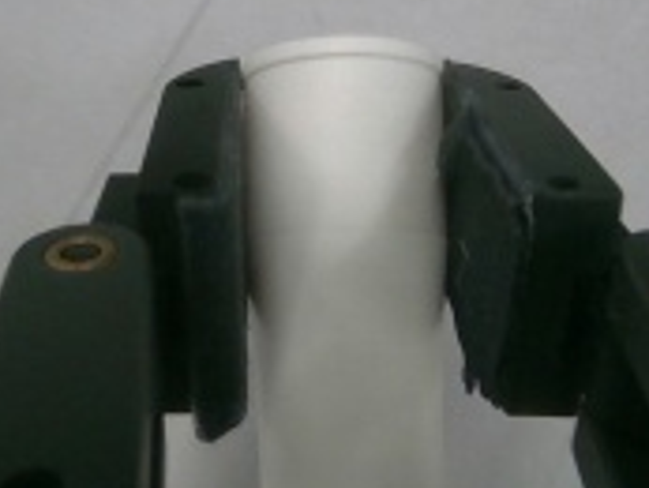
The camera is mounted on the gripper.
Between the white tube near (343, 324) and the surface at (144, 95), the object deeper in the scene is the surface at (144, 95).
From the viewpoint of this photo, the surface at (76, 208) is 5.6 inches away.
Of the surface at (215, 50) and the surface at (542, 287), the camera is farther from the surface at (215, 50).
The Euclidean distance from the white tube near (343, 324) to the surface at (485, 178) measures 0.9 inches.
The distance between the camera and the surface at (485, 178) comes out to 3.5 inches.
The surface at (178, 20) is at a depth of 6.0 inches.
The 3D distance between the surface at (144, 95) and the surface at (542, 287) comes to 3.6 inches.
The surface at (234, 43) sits 6.0 inches from the camera.
